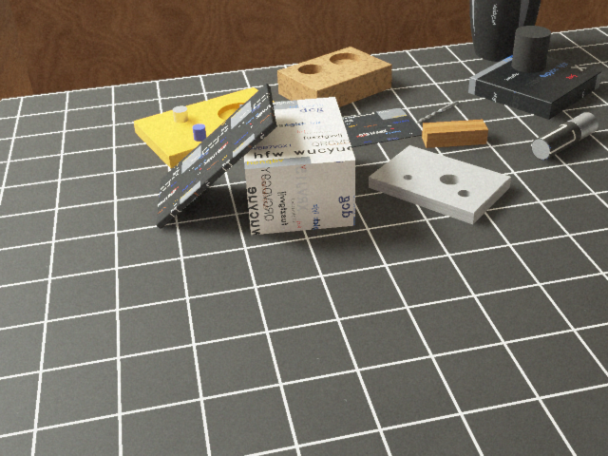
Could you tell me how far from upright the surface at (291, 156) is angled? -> 90 deg
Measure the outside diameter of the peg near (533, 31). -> 3.1 cm
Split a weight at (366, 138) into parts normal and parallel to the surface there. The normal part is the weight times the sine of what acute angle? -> 90 deg
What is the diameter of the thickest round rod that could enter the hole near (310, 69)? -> 2.3 cm
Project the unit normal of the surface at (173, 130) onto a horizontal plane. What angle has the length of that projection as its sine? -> 0 deg
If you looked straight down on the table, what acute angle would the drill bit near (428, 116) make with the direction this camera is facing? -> 49 deg
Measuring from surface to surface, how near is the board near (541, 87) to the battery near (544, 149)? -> 2.6 cm
